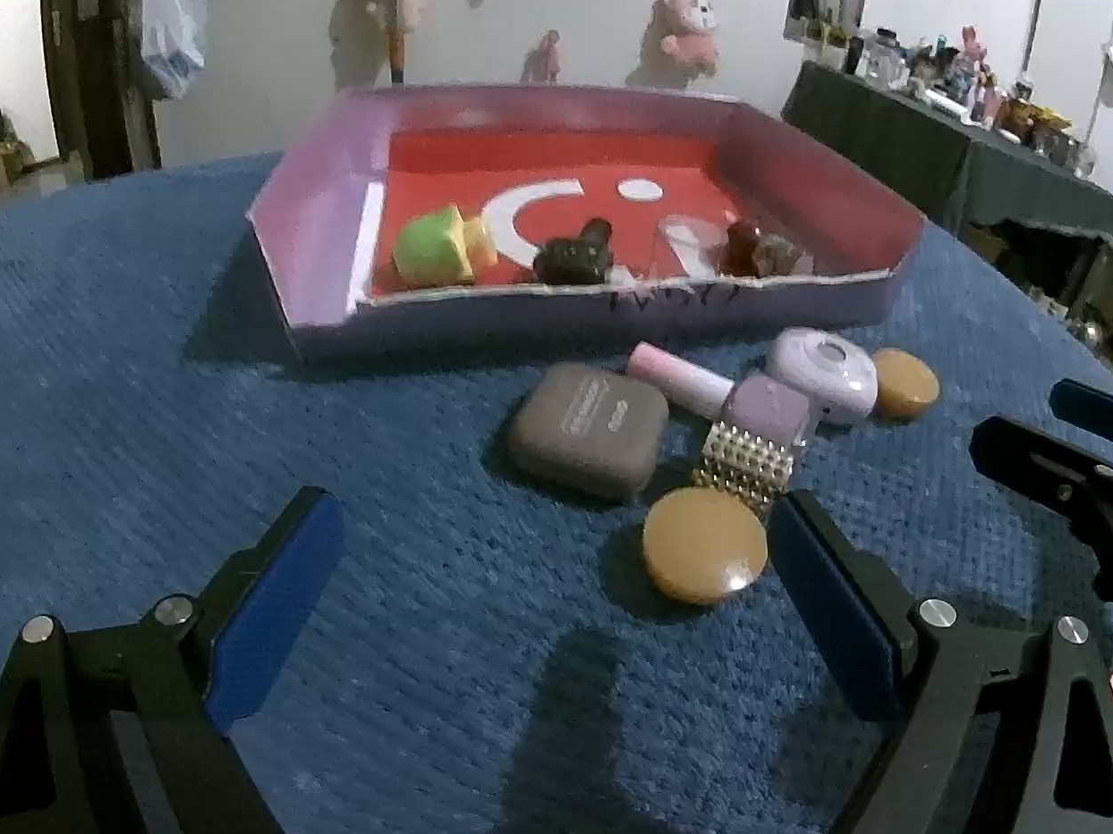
the grey case at pixel (589, 430) physical width (millimeters): 47
camera-to-grey case at pixel (589, 430) distance (millimeters): 176
